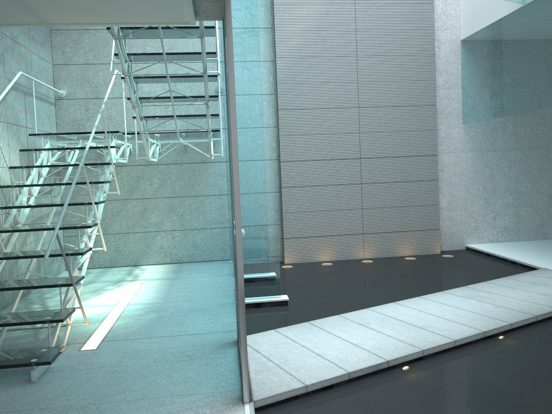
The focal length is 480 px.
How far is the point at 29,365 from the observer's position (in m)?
2.56

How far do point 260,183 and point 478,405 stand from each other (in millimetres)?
2336

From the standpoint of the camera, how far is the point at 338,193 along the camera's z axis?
585 centimetres

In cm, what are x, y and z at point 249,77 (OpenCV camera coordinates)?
(-22, -94, 397)

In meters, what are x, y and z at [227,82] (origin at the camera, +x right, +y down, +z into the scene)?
(-0.28, -0.63, 2.78)

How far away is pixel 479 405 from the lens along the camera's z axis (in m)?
2.25

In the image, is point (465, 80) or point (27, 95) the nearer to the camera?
point (27, 95)

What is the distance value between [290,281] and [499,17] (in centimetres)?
370

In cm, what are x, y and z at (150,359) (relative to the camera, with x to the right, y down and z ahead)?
(-74, 100, 282)

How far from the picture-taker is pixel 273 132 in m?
4.01

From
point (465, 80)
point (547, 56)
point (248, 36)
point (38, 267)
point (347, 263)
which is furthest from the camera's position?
point (465, 80)

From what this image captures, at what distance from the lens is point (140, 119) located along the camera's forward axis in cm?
476

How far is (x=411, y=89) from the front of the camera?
5.91 metres

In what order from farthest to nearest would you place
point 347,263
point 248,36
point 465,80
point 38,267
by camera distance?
point 465,80, point 347,263, point 38,267, point 248,36

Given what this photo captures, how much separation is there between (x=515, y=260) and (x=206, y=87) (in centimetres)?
377

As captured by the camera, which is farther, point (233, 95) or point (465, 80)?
point (465, 80)

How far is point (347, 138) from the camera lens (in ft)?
19.2

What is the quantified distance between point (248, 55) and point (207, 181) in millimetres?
2212

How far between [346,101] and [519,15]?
79.1 inches

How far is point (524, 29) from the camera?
4.87 meters

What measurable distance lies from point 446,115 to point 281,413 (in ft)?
16.1

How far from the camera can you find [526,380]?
248cm

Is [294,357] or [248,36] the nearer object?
[294,357]
